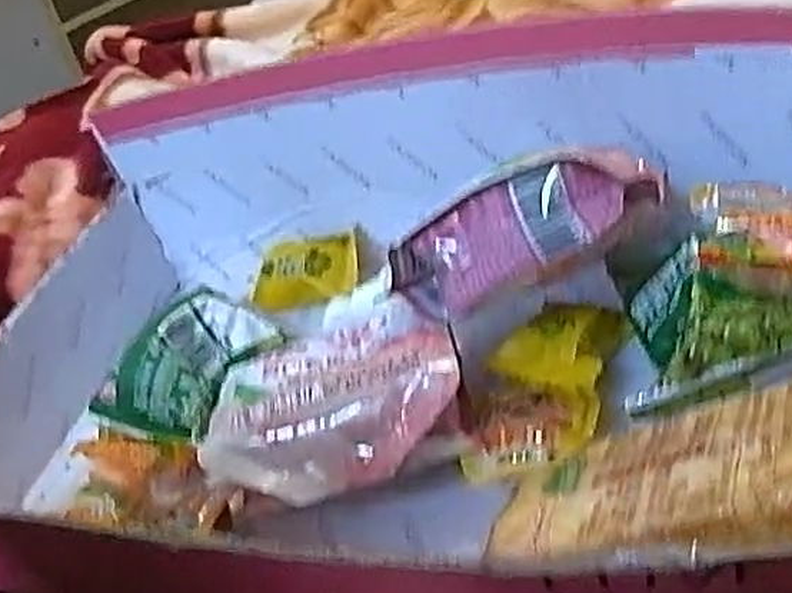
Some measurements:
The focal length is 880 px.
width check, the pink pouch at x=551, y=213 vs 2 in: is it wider no
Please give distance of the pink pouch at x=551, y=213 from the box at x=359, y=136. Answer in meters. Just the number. 0.115
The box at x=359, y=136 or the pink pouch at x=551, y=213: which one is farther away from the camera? box
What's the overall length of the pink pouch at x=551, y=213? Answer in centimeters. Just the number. 7.2
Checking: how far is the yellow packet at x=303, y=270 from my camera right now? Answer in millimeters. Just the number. 315
